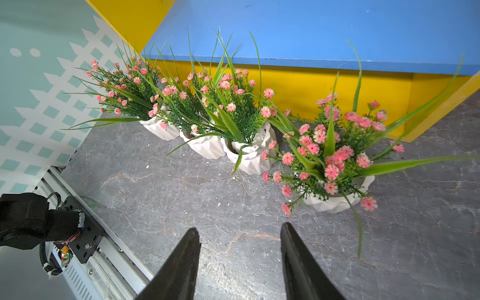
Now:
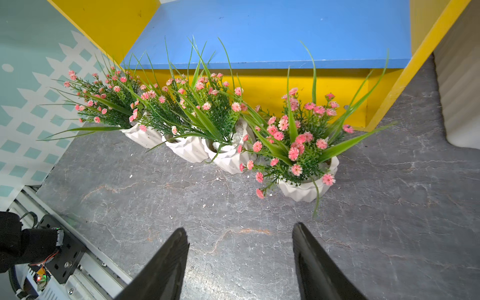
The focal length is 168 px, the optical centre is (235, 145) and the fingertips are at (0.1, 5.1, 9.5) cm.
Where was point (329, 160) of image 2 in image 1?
[365, 176]
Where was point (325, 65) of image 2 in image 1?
[370, 67]
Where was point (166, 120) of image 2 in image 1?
[186, 116]
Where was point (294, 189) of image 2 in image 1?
[319, 202]
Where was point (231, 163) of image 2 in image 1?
[251, 165]
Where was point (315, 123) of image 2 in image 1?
[356, 136]
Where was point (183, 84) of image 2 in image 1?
[207, 81]
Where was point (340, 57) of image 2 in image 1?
[390, 59]
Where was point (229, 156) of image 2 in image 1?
[249, 158]
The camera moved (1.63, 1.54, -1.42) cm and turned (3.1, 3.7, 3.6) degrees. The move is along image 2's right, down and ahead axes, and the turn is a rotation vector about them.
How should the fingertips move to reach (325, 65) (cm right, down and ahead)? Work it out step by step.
Same point in image 1: (370, 67)
Lens distortion: small
Without the rotation = (370, 67) rotated by (-3.1, -3.7, -3.6) degrees = (346, 74)
Shift in x = 346 - 325 = 21 px
Pixels from centre = 346 - 235 = 111 px
Depth = (focal length * move right - pixels from centre * move ahead) / shift = (168 * 1.63 - 111 * (-1.42)) / 21 = (273.84 - (-157.62)) / 21 = 431.46 / 21 = 20.5 cm
Right of the camera ≈ 10.9 cm
Down from the camera ≈ -9.1 cm
Offset = (right, down, depth) - fingertips = (10.9, -9.1, 20.5) - (0.1, 5.1, 9.5) = (10.8, -14.2, 11.0) cm
Between the fingers? no
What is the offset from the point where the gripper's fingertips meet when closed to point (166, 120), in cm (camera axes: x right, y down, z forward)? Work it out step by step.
Same point in image 1: (186, 116)
Lens distortion: small
Without the rotation = (186, 116) rotated by (-3.1, -3.7, -3.6) degrees = (173, 128)
Shift in y = 128 - 120 = 8 px, too small to triangulate
Estimated depth ≈ 26.2 cm
Right of the camera ≈ -10.8 cm
Down from the camera ≈ -3.7 cm
Offset = (right, down, depth) - fingertips = (-10.8, -3.7, 26.2) - (0.1, 5.1, 9.5) = (-10.9, -8.8, 16.7) cm
Between the fingers? no
